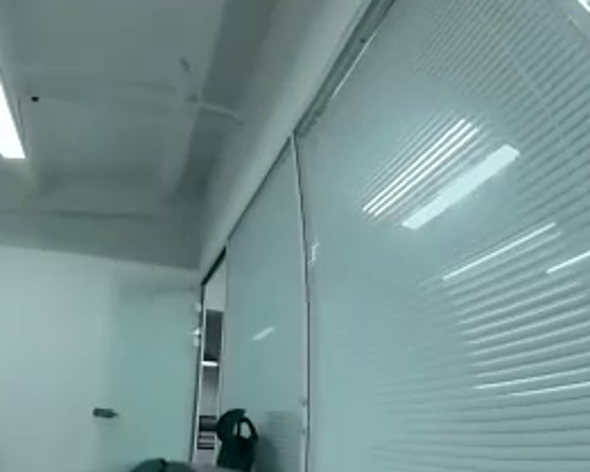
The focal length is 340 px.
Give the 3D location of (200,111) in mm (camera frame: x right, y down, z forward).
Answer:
(-799, -1144, 2985)

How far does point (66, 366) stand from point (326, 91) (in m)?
2.97

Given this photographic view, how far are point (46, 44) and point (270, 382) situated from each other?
2.90 m

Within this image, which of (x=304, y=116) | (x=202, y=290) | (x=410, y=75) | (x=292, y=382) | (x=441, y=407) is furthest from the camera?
(x=202, y=290)

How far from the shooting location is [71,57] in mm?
2244

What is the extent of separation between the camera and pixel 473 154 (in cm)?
80.9

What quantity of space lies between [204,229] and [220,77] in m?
1.54

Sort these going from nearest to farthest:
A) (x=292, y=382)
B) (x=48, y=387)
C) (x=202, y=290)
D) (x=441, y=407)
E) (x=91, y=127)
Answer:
(x=441, y=407) < (x=292, y=382) < (x=48, y=387) < (x=91, y=127) < (x=202, y=290)

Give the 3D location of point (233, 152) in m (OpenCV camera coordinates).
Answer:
(-0.490, -0.716, 2.886)

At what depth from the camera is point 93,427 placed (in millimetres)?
2307

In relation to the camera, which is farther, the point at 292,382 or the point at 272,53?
the point at 272,53

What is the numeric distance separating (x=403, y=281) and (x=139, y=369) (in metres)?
2.72

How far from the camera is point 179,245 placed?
3592 millimetres

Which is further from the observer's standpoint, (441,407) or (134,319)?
(134,319)

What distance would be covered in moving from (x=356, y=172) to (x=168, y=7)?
1.99m

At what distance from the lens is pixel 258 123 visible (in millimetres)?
2356

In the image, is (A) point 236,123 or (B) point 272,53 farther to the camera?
(A) point 236,123

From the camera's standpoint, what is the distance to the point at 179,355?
2.99 metres

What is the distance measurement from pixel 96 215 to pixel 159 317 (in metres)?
1.38

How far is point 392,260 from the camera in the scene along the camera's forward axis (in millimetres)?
993

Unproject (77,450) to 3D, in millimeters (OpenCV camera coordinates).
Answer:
(-1780, 1855, 2146)

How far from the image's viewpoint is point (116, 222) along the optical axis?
3.40 m

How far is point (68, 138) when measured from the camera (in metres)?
2.88
